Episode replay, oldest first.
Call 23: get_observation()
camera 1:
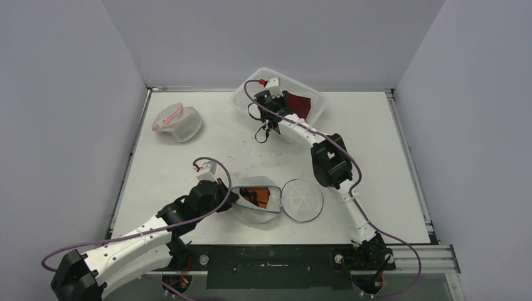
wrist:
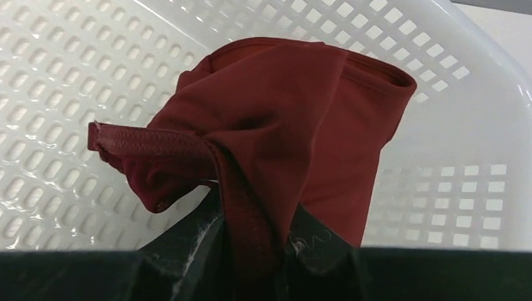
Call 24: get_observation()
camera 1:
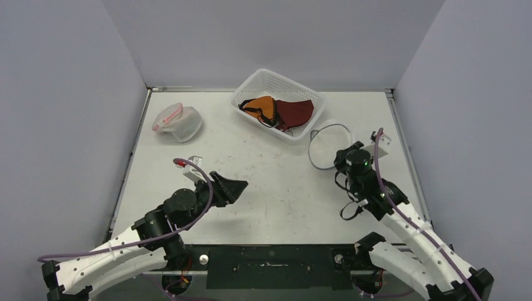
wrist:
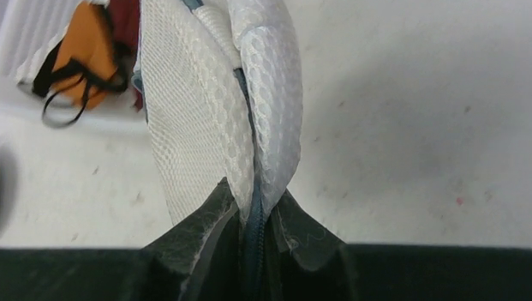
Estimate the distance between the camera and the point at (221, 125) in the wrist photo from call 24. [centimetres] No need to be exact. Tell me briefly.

Somewhere near 10 cm.

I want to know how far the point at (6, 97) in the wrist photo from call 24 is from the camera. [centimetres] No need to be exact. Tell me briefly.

46 cm, roughly.

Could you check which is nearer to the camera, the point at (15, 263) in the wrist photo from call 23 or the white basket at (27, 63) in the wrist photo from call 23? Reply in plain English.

Should be the point at (15, 263) in the wrist photo from call 23.

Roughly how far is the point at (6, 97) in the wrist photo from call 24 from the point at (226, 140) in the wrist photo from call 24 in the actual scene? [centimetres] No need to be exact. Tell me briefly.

approx 49 cm

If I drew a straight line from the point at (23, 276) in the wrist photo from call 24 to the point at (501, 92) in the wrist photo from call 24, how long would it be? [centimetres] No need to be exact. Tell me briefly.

Around 34 cm, point to point.

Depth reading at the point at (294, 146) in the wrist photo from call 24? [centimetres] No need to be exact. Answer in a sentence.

It's about 10 cm away.

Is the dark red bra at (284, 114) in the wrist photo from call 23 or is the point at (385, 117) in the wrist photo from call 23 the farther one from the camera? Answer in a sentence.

It's the point at (385, 117) in the wrist photo from call 23.

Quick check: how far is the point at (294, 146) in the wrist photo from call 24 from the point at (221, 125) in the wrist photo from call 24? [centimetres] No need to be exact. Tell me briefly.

Straight line: 2 cm.

